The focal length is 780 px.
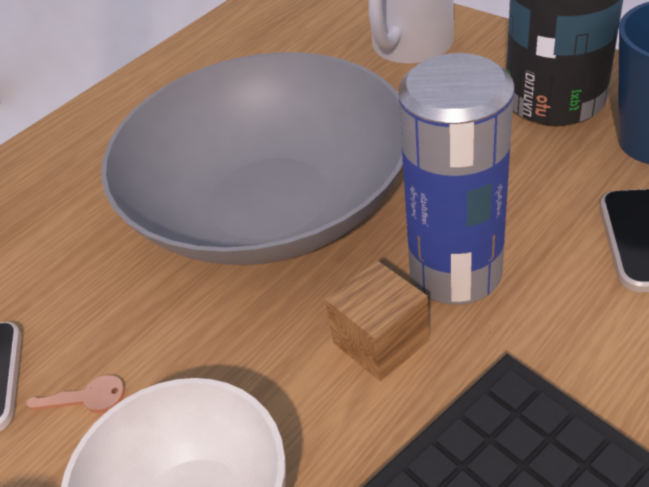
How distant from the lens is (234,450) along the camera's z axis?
378 millimetres

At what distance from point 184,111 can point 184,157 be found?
0.033 m

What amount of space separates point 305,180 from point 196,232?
3.21 inches

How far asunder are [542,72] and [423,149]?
18.3 centimetres

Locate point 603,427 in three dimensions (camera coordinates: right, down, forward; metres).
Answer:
(0.129, 0.085, 0.359)

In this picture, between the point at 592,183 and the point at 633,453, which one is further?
the point at 592,183

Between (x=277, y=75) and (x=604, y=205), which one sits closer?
(x=604, y=205)

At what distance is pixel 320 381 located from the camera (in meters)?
0.412

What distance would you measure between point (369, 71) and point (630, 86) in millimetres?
163

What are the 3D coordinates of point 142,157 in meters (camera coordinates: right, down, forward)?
(-0.121, -0.057, 0.514)

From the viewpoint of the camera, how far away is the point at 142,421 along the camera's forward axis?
377 mm

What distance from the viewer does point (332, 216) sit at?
0.492 metres

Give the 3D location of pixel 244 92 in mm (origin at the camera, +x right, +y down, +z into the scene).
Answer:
(-57, -108, 553)

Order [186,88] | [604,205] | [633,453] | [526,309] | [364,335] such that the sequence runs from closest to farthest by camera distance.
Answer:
[633,453]
[364,335]
[526,309]
[604,205]
[186,88]

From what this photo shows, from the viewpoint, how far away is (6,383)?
426 millimetres

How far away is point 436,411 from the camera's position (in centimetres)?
39.1

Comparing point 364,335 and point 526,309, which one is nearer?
point 364,335

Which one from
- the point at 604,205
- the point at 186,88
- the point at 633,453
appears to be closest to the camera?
the point at 633,453

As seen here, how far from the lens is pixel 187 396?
14.86 inches

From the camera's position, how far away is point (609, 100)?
548 mm

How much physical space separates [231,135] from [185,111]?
36 millimetres

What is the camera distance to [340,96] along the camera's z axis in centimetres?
53.6

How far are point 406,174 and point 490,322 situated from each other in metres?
0.100
